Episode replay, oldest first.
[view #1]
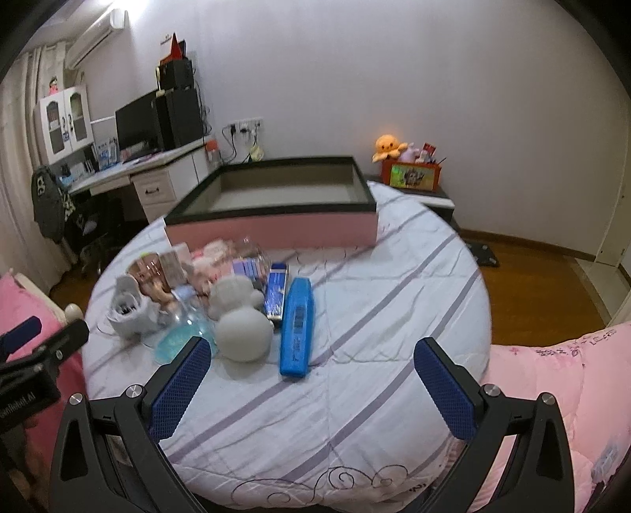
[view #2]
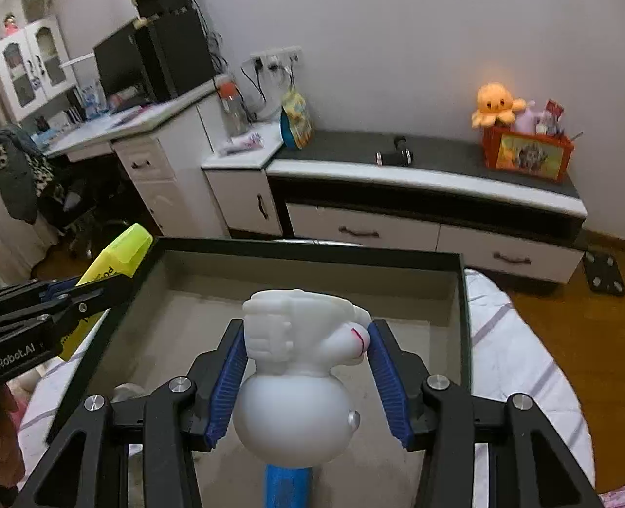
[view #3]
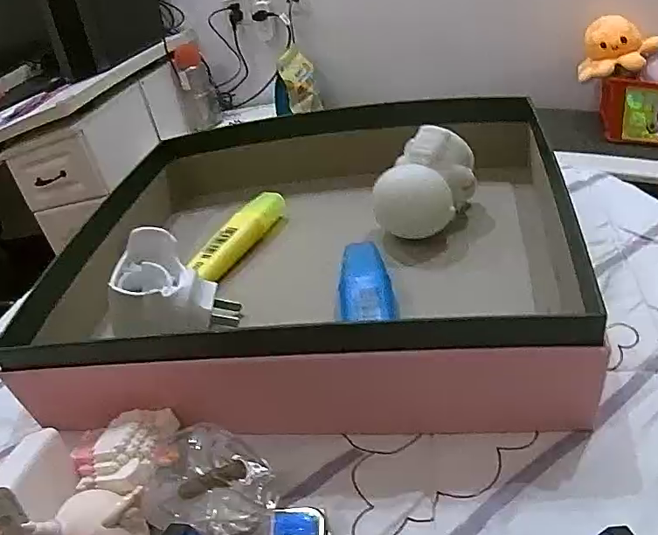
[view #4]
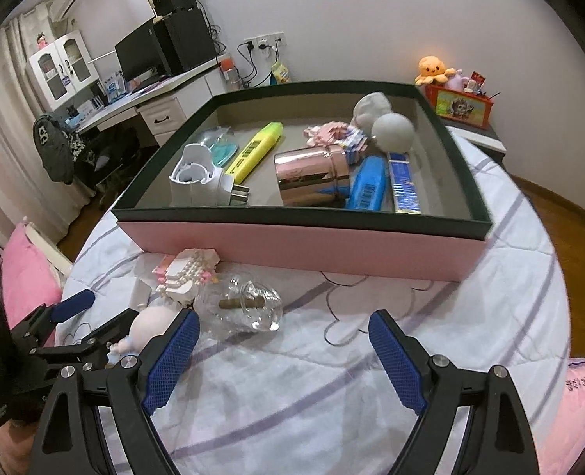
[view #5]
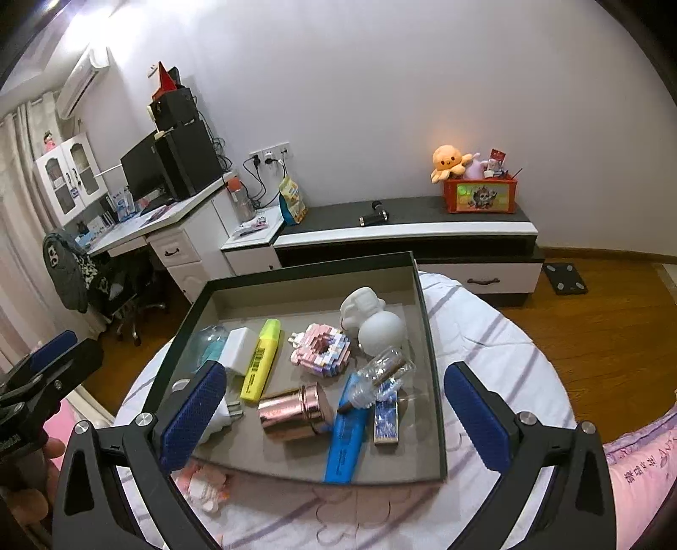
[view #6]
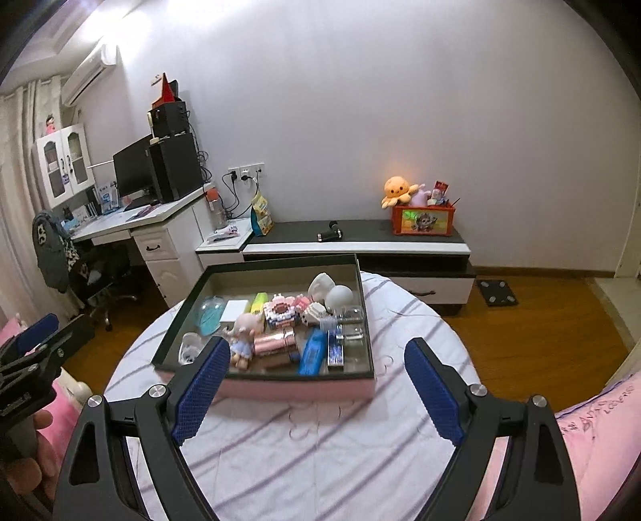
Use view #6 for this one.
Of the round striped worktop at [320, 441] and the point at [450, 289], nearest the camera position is the round striped worktop at [320, 441].
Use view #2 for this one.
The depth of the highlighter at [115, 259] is 0.148 metres.
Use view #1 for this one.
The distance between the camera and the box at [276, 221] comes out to 0.282 metres.
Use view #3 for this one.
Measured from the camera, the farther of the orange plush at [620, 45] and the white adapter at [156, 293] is the orange plush.
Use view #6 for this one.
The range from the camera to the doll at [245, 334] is 0.314 metres.
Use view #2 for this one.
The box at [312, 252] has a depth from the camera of 0.238 metres.
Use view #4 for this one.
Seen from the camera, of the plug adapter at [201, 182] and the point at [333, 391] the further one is the plug adapter at [201, 182].
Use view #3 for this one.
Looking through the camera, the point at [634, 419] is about 0.188 metres away.
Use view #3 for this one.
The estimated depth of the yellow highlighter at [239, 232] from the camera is 0.335 metres.
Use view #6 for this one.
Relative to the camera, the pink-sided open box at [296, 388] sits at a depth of 0.248 metres.
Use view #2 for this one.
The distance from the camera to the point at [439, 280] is 0.217 metres.
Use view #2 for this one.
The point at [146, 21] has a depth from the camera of 0.759 metres.
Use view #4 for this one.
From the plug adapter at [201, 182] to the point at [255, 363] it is 0.138 metres.
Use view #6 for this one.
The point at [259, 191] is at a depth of 1.414 metres.
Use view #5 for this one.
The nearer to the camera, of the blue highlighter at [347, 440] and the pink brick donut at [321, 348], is the blue highlighter.
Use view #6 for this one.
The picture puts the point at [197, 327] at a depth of 0.375 metres.
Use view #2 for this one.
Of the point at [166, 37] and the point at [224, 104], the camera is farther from the point at [224, 104].
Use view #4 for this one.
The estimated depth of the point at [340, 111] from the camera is 0.280 metres.
